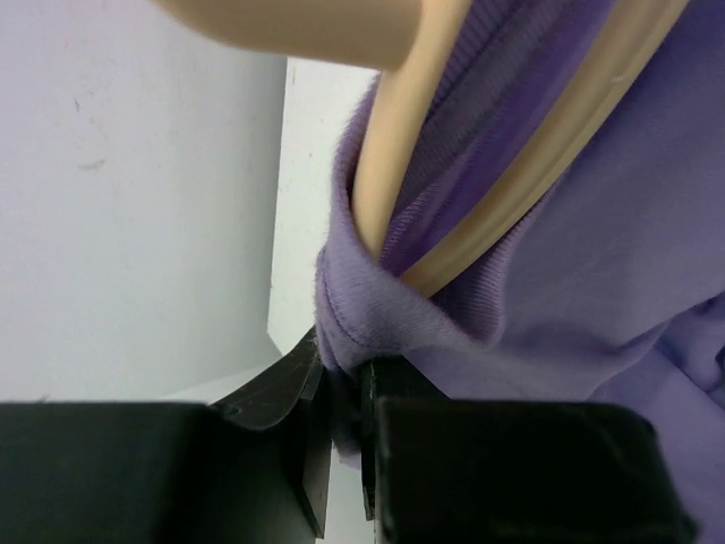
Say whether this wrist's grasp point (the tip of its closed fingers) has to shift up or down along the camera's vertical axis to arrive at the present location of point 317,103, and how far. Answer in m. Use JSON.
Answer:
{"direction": "up", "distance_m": 0.195}

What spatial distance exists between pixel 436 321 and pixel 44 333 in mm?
611

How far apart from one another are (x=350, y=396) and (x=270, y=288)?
60.4 cm

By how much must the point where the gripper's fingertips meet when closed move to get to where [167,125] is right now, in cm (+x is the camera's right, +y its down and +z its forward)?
(-22.2, -19.2, 35.5)

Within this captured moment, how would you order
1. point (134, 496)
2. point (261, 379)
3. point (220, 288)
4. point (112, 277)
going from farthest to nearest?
1. point (220, 288)
2. point (112, 277)
3. point (261, 379)
4. point (134, 496)

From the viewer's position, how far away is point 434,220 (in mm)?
114

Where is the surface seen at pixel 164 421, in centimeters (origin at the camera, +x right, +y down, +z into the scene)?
(-1.5, 1.1, 3.4)

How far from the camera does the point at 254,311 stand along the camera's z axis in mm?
703

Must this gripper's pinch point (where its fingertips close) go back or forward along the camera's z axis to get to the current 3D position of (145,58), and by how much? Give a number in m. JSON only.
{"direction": "forward", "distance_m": 0.311}

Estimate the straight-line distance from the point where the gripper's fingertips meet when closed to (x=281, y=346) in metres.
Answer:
0.515

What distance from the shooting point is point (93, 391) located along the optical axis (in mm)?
621

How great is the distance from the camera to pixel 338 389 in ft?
0.356

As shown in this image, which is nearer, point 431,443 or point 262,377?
point 431,443

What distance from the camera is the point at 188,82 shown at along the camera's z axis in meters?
0.493

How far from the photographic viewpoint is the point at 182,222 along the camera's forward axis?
0.573m

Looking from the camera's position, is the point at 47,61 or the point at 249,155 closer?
the point at 47,61

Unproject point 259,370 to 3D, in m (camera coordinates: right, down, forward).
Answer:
(-0.183, 0.159, 0.766)

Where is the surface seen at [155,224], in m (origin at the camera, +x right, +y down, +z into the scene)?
(-0.265, -0.067, 0.556)

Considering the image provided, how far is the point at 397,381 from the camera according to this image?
0.290ft

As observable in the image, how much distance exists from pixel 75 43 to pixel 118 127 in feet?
0.276

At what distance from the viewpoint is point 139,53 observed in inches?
17.96

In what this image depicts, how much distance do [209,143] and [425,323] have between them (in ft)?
1.679

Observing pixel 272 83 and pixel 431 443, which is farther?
pixel 272 83

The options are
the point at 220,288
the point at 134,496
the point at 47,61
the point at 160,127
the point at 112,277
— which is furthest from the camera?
the point at 220,288

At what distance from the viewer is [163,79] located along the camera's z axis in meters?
0.480

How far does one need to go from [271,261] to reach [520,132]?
599 millimetres

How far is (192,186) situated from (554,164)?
53.3 cm
